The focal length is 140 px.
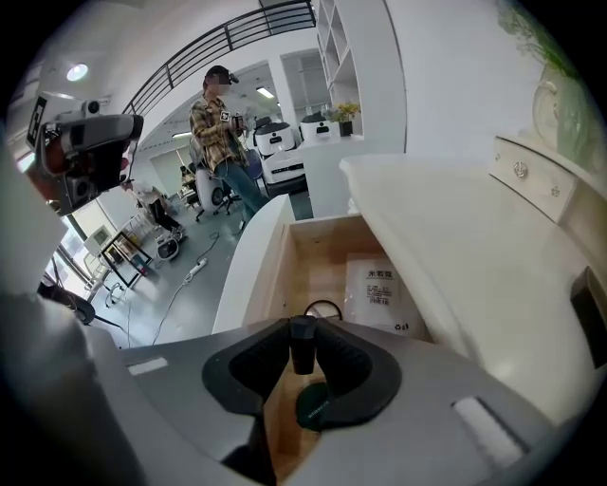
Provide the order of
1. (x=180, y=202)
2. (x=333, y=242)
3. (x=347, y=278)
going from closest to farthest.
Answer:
(x=347, y=278) < (x=333, y=242) < (x=180, y=202)

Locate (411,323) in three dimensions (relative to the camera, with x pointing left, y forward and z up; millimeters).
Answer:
(-142, 150, -101)

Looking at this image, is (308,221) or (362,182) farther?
(308,221)

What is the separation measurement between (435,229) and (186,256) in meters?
2.329

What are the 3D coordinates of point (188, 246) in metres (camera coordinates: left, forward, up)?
(1.752, 1.840, 0.007)

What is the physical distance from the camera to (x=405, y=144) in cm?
59.8

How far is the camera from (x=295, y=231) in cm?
24.5

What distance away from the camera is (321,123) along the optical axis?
1537 mm

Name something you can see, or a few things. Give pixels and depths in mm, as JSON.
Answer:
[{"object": "makeup", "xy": [302, 346], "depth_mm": 92}, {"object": "white printed packet", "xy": [379, 288], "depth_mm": 197}]

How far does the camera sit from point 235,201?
2627mm

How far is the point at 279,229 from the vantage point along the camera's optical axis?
0.690 ft

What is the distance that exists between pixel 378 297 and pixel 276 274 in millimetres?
148

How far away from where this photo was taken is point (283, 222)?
22.9 cm

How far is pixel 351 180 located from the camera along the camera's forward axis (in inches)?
7.34

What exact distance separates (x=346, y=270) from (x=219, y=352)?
0.712ft

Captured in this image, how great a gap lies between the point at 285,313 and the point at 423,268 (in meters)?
0.159

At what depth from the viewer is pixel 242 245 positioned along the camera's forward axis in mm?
181

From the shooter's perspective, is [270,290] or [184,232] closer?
[270,290]
